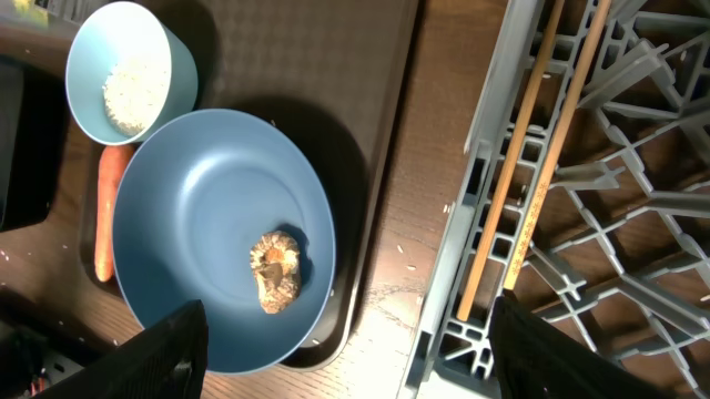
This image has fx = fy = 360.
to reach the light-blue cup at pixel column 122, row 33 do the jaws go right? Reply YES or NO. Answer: NO
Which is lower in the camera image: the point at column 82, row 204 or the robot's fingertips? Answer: the robot's fingertips
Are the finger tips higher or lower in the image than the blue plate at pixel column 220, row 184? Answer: lower
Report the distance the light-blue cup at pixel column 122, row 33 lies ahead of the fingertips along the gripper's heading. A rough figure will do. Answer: 0.28 meters
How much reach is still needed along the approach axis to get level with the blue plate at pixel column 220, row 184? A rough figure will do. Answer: 0.22 meters
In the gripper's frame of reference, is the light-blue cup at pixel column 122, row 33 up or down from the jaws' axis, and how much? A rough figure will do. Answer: 0.07 meters up
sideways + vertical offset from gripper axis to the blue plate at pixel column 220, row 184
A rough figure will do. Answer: 0.12 meters to the left / 0.05 meters down
